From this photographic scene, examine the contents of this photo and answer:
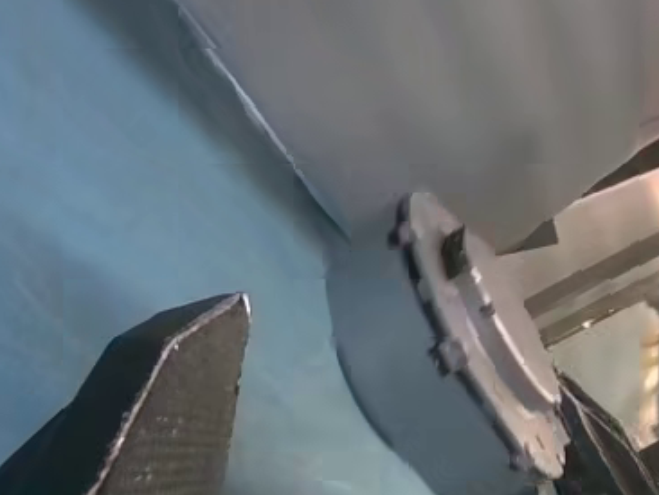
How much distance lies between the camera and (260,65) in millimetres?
615

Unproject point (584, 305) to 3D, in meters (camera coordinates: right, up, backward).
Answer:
(0.402, -0.092, -1.075)

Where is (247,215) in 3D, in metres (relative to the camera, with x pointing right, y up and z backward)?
(-0.054, 0.022, -0.490)

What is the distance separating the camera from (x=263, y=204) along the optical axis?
545 mm

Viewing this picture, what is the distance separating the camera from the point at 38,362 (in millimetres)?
206

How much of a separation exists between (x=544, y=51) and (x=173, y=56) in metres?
0.373

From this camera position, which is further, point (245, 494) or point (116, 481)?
point (245, 494)

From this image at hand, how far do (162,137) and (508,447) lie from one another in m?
0.318

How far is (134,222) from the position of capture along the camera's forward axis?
1.051 ft

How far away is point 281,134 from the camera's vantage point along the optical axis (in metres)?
0.676

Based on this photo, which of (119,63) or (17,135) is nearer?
(17,135)

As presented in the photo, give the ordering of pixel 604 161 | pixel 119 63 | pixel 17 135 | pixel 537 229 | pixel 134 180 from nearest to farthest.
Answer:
pixel 17 135 < pixel 134 180 < pixel 119 63 < pixel 604 161 < pixel 537 229

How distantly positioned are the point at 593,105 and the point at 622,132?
73 mm

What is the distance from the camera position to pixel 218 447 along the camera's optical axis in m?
0.094

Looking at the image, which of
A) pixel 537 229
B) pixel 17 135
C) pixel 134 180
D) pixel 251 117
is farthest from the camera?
pixel 537 229

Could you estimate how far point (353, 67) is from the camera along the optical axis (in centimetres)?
64.1

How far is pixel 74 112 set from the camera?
0.325 meters

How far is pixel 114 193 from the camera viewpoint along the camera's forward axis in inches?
12.50

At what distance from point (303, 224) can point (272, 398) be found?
305mm

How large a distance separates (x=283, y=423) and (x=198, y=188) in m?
0.156

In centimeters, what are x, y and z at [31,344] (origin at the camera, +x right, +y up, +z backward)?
(-8.3, -2.8, -20.8)

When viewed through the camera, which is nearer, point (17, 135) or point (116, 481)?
point (116, 481)

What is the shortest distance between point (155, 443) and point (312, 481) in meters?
0.288
